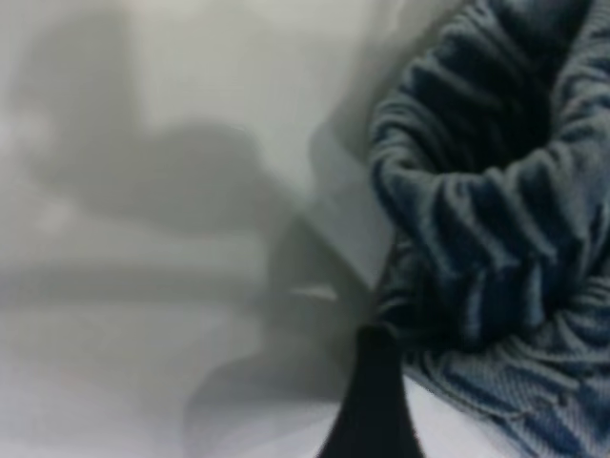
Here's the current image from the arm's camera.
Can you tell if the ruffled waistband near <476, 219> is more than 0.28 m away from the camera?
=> No.
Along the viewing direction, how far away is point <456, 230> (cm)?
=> About 11.4 cm.
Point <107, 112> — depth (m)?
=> I'd say 0.103 m.
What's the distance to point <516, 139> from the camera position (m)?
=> I'd say 0.132 m.
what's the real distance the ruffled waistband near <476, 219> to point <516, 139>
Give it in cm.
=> It's about 3.0 cm.
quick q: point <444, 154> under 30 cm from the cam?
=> Yes.
